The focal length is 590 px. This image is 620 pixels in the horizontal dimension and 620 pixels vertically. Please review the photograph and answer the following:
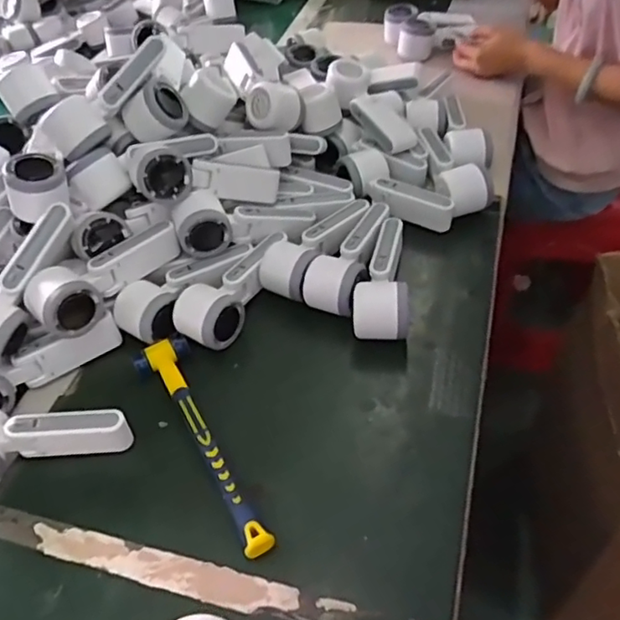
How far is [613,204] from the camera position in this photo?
1.073m

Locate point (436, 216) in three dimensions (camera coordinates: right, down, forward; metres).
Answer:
(0.152, -0.113, 0.709)

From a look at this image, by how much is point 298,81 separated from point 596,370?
1.905 feet

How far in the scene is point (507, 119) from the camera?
86.5 centimetres

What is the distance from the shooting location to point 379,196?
2.398ft

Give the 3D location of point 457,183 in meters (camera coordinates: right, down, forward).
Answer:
(0.173, -0.149, 0.688)

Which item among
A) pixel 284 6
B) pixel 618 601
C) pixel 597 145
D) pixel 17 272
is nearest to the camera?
pixel 17 272

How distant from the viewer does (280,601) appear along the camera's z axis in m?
0.445

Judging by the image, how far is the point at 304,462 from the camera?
1.767ft

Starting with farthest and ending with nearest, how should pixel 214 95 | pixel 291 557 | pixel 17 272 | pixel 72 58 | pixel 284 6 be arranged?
pixel 284 6
pixel 72 58
pixel 214 95
pixel 17 272
pixel 291 557

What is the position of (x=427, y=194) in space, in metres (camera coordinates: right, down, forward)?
(0.141, -0.138, 0.703)

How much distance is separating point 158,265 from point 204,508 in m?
0.266

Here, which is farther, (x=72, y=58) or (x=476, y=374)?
(x=72, y=58)

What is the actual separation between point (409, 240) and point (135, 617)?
0.490m

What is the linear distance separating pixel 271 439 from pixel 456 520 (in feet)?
0.625

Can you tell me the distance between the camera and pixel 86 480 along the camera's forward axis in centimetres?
53.5

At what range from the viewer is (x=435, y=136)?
784mm

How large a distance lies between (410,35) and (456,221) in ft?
1.444

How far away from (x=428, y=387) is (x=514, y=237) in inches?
29.08

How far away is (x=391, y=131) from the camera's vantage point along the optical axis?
2.465 feet

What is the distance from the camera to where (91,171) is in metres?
0.629

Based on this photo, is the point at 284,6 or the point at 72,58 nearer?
the point at 72,58

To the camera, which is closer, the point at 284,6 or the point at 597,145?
the point at 597,145
